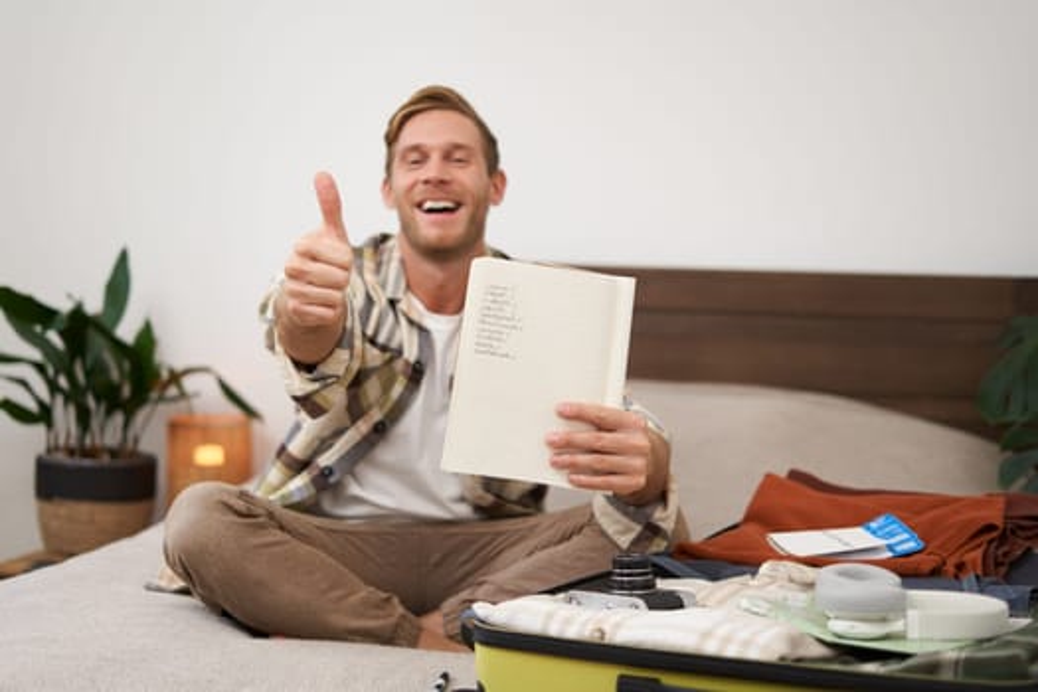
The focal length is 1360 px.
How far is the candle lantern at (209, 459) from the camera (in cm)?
293.4
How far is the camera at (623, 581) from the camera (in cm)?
137.5
